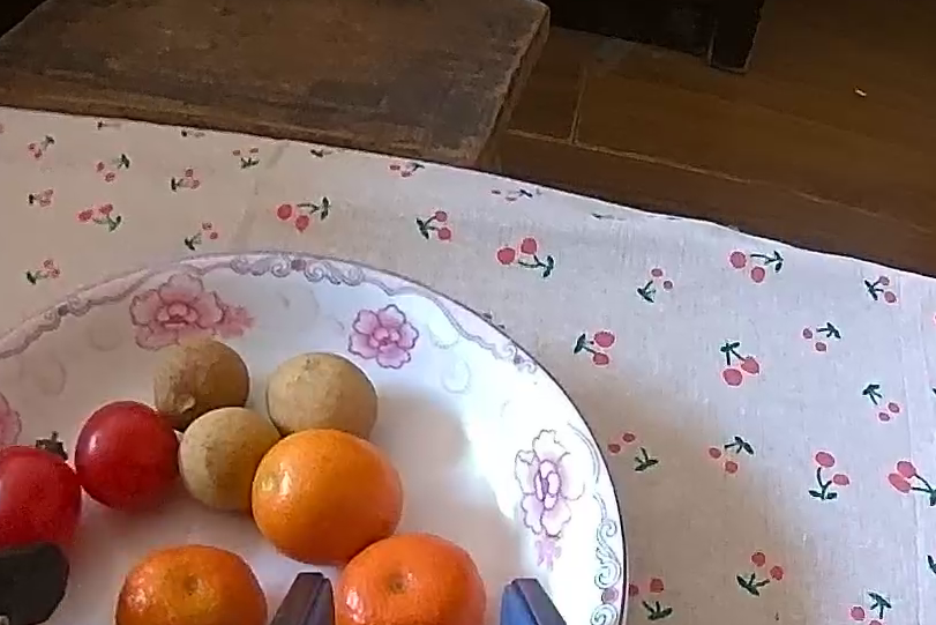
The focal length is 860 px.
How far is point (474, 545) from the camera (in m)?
0.212
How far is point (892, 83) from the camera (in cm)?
83.7
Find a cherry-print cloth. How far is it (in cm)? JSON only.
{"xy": [901, 473], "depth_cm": 23.0}
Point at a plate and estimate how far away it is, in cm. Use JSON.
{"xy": [498, 462], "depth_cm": 22.0}
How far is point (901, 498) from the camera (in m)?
0.226
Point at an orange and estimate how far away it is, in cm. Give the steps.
Location: (324, 493)
Edges: (252, 496), (402, 496)
Span in pixels = 402 − 252 = 150 px
Real span ≈ 3.5 cm
Distance from the camera = focal length × real span ÷ span in pixels = 860 × 3.5 ÷ 150 = 20.1 cm
